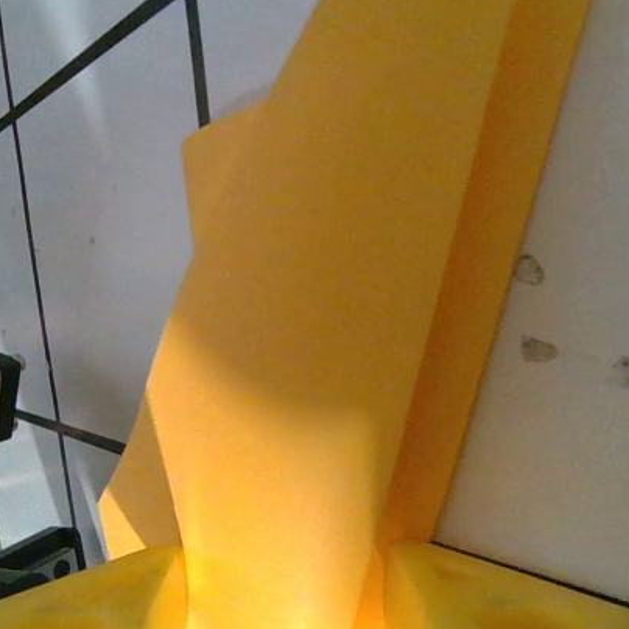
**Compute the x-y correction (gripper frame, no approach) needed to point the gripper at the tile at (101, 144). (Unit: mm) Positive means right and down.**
(-43, -50)

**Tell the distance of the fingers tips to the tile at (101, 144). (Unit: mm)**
111

